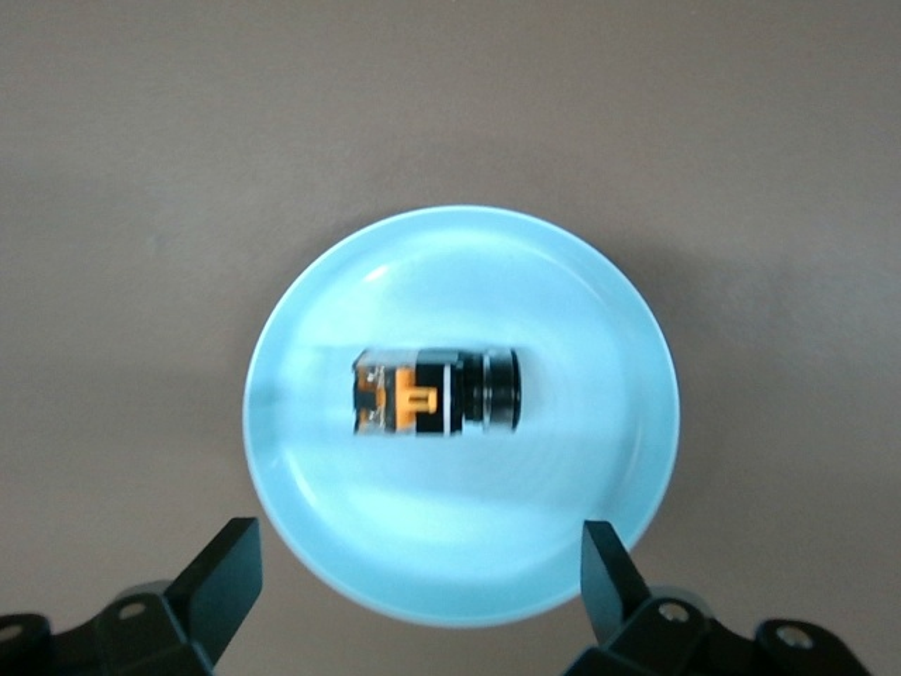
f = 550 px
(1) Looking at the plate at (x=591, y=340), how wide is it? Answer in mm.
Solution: 186 mm
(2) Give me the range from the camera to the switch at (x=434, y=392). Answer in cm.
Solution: 21.3 cm
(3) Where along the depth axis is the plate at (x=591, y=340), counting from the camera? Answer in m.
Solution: 0.235 m
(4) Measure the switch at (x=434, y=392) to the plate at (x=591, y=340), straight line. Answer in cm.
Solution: 7.3 cm
